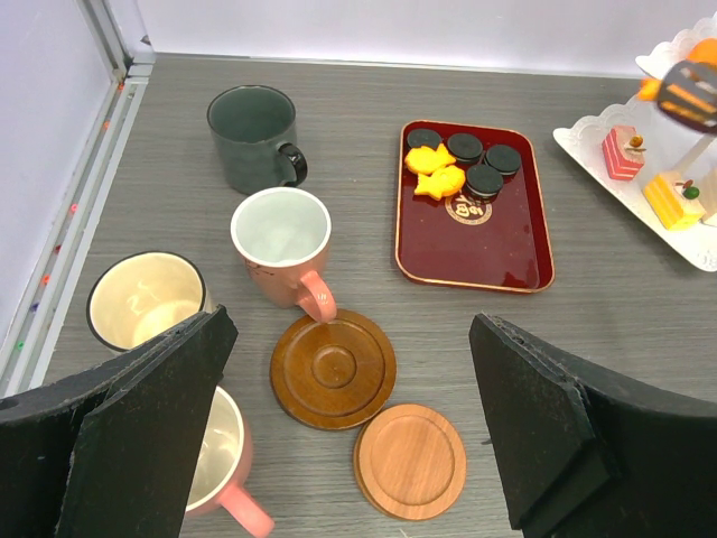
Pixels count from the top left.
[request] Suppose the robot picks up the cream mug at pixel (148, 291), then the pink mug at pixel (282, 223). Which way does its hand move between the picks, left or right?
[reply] Right
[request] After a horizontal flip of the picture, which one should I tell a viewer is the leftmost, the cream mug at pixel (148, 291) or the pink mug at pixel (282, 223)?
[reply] The pink mug
